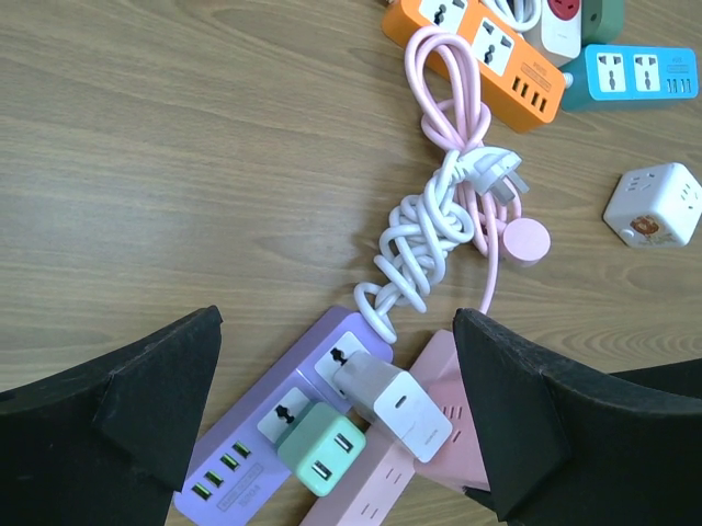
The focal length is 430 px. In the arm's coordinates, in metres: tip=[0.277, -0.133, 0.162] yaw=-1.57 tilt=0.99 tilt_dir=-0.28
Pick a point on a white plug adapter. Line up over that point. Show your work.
White plug adapter: pixel (654, 208)
Spot straight below the gripper: (257, 301)
Gap right in the picture ≈ 0.333 m
Gap up in the picture ≈ 0.078 m
Picture right, in the arm's axes = (cos(yaw), sin(yaw)) = (cos(-1.57), sin(-1.57)) = (0.001, -1.000)
Picture up, in the arm's axes = (-sin(yaw), cos(yaw)) = (1.000, 0.001)
Move = gap right × picture right + gap up × picture up = 0.333 × (0.001, -1.000) + 0.078 × (1.000, 0.001) = (0.078, -0.333) m
Target = tip + move = (0.277, -0.133) + (0.078, -0.333) = (0.355, -0.466) m
Length of the move = √(0.078² + (-0.333)²) = 0.342 m
Lined up to begin with (within 0.02 m)? 0.342 ≥ 0.02, so no
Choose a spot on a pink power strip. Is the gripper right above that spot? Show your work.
Pink power strip: pixel (371, 487)
Spot straight below the gripper: (257, 301)
Gap right in the picture ≈ 0.071 m
Gap up in the picture ≈ -0.125 m
Picture right, in the arm's axes = (cos(yaw), sin(yaw)) = (cos(-1.57), sin(-1.57)) = (0.001, -1.000)
Picture up, in the arm's axes = (-sin(yaw), cos(yaw)) = (1.000, 0.001)
Move = gap right × picture right + gap up × picture up = 0.071 × (0.001, -1.000) + (-0.125) × (1.000, 0.001) = (-0.125, -0.071) m
Target = tip + move = (0.277, -0.133) + (-0.125, -0.071) = (0.152, -0.204) m
Length of the move = √((-0.125)² + (-0.071)²) = 0.144 m
Lined up (within 0.02 m)? 0.144 ≥ 0.02, so no
